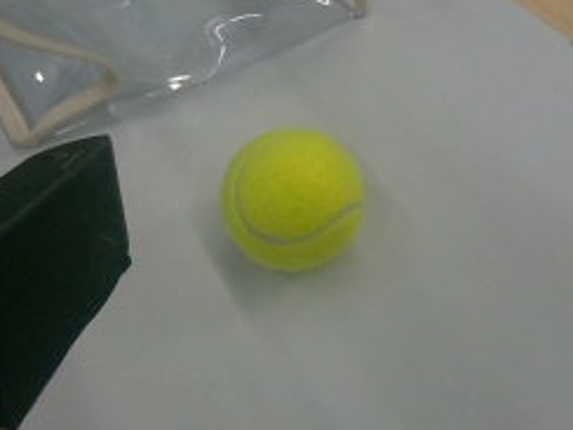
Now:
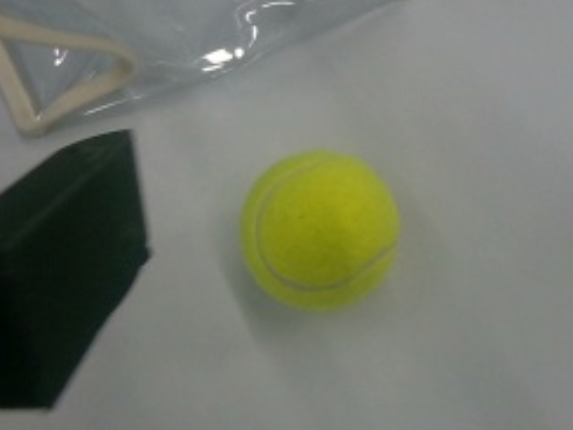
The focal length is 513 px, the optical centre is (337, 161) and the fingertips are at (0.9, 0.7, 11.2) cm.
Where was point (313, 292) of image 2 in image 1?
[288, 245]
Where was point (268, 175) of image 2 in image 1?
[244, 149]
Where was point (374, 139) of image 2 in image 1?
[340, 133]
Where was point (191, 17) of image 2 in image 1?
[168, 40]
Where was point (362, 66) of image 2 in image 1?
[325, 74]
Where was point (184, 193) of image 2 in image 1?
[167, 188]
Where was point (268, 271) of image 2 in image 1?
[248, 229]
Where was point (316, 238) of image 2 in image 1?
[289, 192]
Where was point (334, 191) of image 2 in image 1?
[302, 153]
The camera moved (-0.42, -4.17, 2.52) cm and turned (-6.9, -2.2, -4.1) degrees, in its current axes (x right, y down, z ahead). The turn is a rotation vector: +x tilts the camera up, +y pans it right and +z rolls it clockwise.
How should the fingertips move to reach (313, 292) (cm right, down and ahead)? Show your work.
Same point in image 1: (288, 245)
Lens distortion: small
With the camera's turn undone = (288, 245) rotated by (6.9, 2.2, 4.1) degrees = (305, 179)
Shift in y = 179 - 292 = -113 px
Pixels from centre = 179 - 161 = 18 px
Depth = (focal length * move down - pixels from centre * move ahead) / shift = (513 * (-4.17) - 18 * 2.52) / (-113) = (-2139.21 - 45.36) / (-113) = -2184.57 / (-113) = 19.3 cm
Right of the camera = (x - centre x) * depth / focal length = (313 - 337) * 19.3 / 513 = -0.9 cm
Down from the camera = (y - centre y) * depth / focal length = (292 - 161) * 19.3 / 513 = 4.9 cm
From the fingertips = (right, down, depth) - fingertips = (-0.9, 4.9, 19.3) - (0.9, 0.7, 11.2) = (-1.8, 4.2, 8.1) cm
Between the fingers? no
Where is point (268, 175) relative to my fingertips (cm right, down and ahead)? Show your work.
Same point in image 1: (244, 149)
Lens distortion: small
With the camera's turn undone = (244, 149) rotated by (6.9, 2.2, 4.1) degrees = (267, 81)
Shift in y = 81 - 175 = -94 px
Pixels from centre = 81 - 161 = -80 px
Depth = (focal length * move down - pixels from centre * move ahead) / shift = (513 * (-4.17) - (-80) * 2.52) / (-94) = (-2139.21 - (-201.6)) / (-94) = -1937.61 / (-94) = 20.6 cm
Right of the camera = (x - centre x) * depth / focal length = (268 - 337) * 20.6 / 513 = -2.8 cm
Down from the camera = (y - centre y) * depth / focal length = (175 - 161) * 20.6 / 513 = 0.6 cm
From the fingertips = (right, down, depth) - fingertips = (-2.8, 0.6, 20.6) - (0.9, 0.7, 11.2) = (-3.7, -0.1, 9.4) cm
Between the fingers? no
